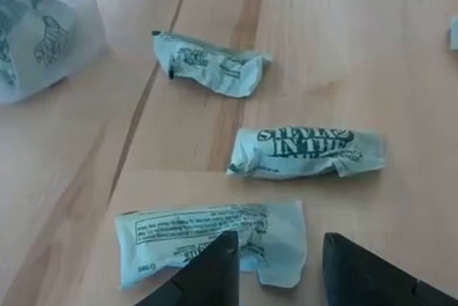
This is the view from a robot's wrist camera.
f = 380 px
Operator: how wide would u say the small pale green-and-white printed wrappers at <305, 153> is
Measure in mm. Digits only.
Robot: 17
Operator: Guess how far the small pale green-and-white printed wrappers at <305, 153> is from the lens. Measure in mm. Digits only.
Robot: 122
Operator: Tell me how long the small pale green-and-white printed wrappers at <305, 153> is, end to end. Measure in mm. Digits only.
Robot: 53
